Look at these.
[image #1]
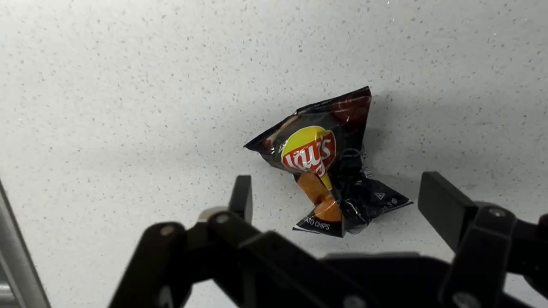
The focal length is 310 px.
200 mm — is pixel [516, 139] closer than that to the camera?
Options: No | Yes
No
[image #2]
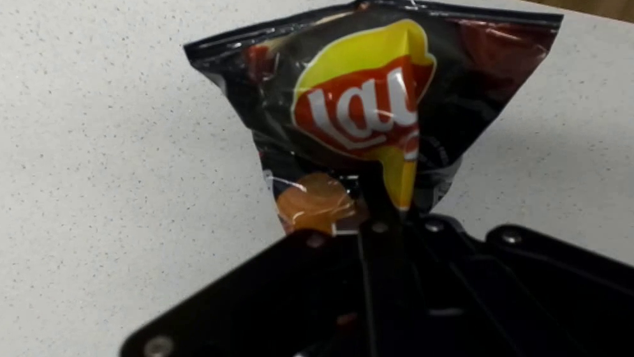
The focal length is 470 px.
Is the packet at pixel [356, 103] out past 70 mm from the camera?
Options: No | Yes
Yes
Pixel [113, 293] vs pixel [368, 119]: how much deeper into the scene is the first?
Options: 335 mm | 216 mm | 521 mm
335 mm
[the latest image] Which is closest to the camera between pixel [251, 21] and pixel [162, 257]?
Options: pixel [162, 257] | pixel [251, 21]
pixel [251, 21]
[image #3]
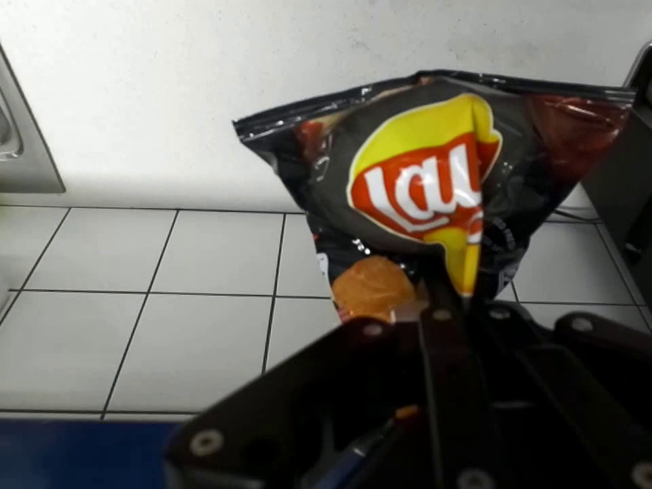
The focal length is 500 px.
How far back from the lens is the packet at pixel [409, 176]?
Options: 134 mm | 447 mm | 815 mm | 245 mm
134 mm
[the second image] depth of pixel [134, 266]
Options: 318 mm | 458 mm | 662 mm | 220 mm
458 mm
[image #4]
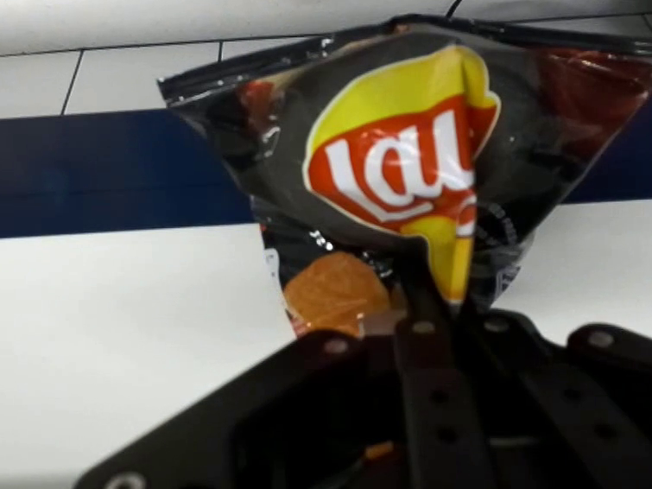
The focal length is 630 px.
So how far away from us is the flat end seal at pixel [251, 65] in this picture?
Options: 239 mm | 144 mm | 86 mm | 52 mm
144 mm
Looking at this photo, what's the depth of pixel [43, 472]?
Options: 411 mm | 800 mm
411 mm
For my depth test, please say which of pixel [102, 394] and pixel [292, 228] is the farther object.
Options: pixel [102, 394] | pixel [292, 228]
pixel [102, 394]
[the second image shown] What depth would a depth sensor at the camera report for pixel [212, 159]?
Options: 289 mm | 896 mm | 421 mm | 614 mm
421 mm
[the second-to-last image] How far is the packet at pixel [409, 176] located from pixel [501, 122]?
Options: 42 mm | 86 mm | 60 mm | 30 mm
30 mm
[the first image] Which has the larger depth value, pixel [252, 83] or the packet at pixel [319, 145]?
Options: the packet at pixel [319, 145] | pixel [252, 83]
pixel [252, 83]
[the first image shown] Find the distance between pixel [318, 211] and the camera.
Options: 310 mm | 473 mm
310 mm
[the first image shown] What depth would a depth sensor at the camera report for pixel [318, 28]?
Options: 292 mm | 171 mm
292 mm
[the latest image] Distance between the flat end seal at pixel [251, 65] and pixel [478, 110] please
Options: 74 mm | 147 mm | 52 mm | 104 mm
52 mm
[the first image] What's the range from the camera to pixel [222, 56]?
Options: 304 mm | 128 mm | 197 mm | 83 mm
304 mm
